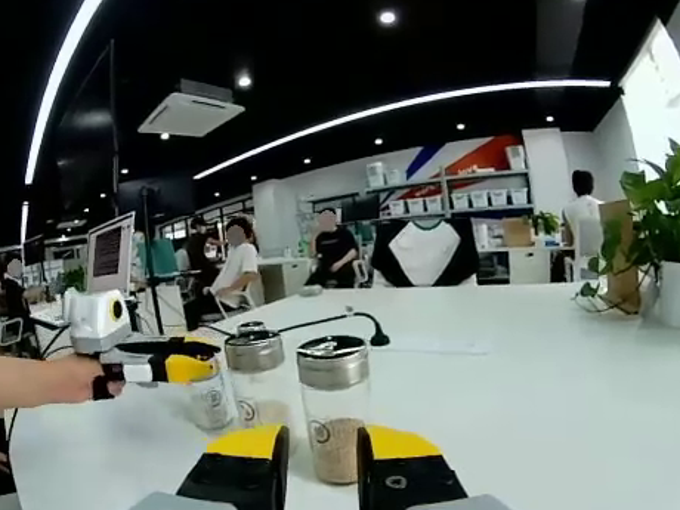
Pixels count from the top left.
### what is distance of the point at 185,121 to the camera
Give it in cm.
Roughly 297 cm.

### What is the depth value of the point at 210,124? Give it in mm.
Roughly 3255 mm.

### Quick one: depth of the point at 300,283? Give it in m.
Roughly 3.79 m.

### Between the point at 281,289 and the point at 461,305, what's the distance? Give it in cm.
Roughly 317 cm.

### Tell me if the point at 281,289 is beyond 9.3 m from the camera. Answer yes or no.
No.

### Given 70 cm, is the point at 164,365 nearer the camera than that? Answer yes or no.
Yes.

